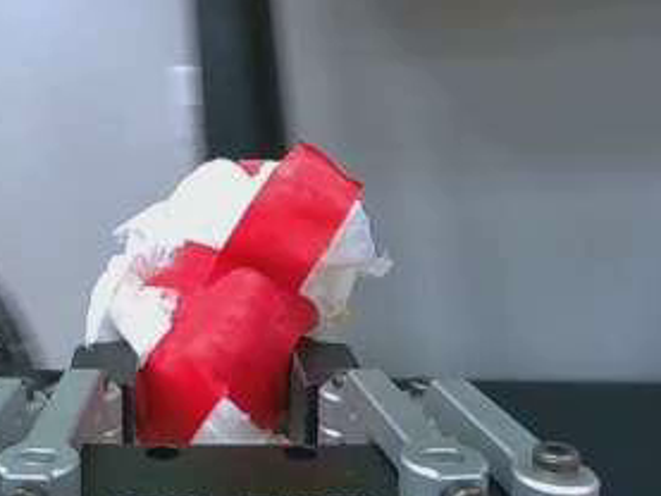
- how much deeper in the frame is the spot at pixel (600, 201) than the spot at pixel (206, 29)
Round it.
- About 27 cm
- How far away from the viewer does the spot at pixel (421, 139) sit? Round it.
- About 98 cm
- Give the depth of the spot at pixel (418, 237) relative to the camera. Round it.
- About 102 cm
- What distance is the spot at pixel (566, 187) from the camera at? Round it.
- About 98 cm
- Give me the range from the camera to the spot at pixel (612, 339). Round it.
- About 102 cm
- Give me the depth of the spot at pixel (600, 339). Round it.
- About 102 cm
